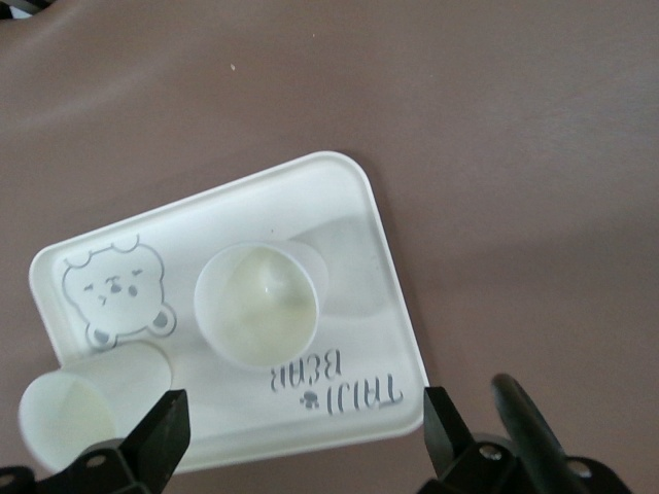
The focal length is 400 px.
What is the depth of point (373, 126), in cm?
28.7
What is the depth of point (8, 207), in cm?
35.6
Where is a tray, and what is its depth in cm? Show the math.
Pixel: (353, 390)
Edge pixels: (189, 198), (266, 457)
Size in pixels = sqrt((266 - 189)^2 + (457 - 198)^2) = 270 px
Real size ≈ 22.7 cm
Distance = focal length * real size / size in pixels = 400 * 22.7 / 270 = 33.6 cm
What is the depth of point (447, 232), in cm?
28.8
